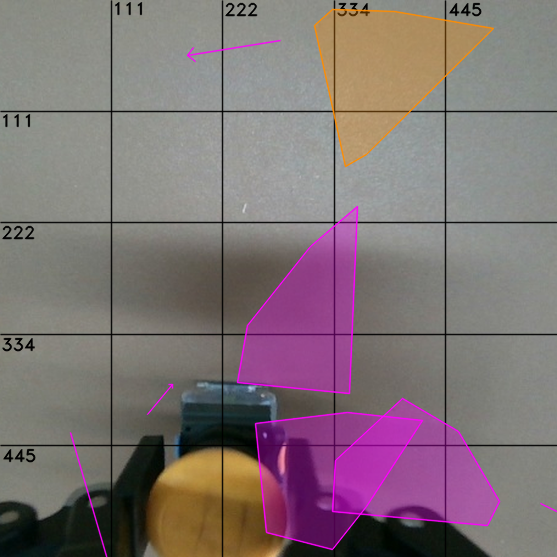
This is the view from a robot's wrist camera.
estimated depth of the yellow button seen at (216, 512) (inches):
5
